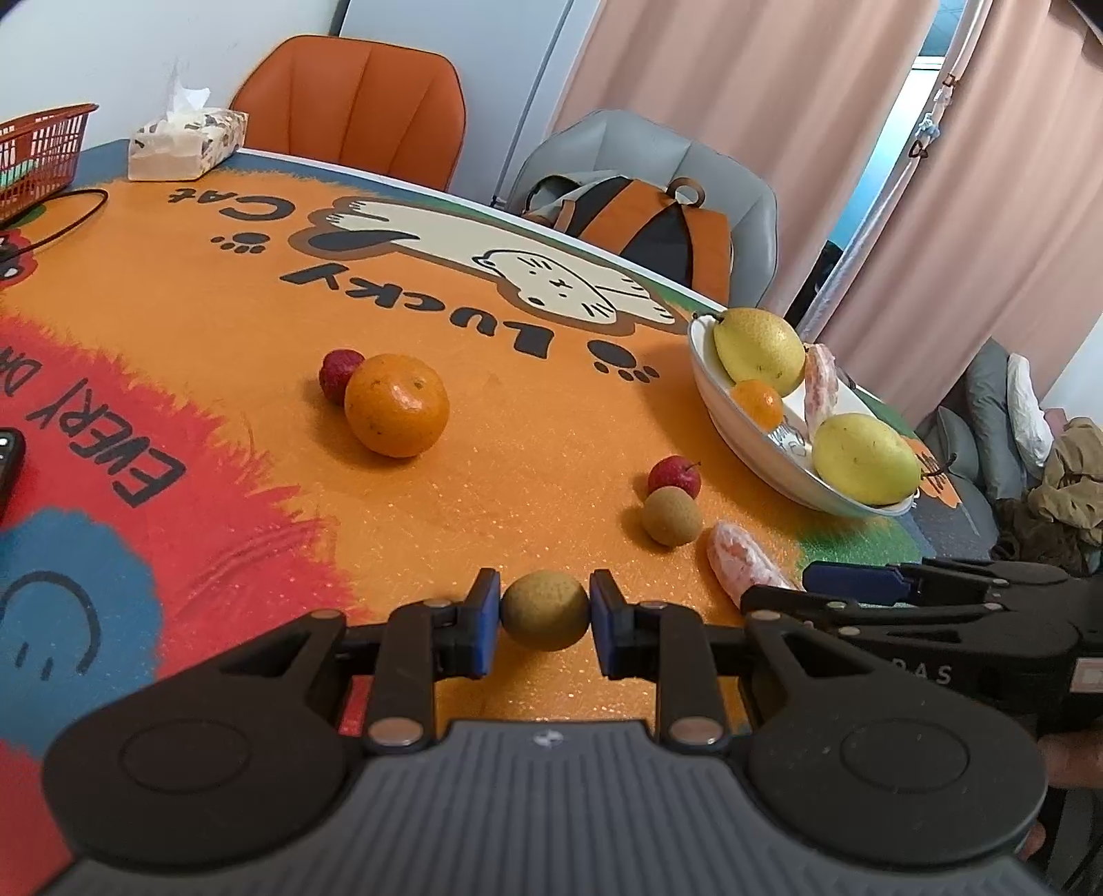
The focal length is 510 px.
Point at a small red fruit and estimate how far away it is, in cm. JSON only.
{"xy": [672, 471], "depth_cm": 24.2}
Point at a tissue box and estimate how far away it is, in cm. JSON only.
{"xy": [185, 144], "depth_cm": 31.9}
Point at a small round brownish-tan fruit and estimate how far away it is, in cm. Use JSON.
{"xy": [545, 608], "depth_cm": 13.8}
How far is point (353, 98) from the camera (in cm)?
78.2
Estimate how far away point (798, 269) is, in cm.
147.2
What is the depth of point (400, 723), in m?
0.062
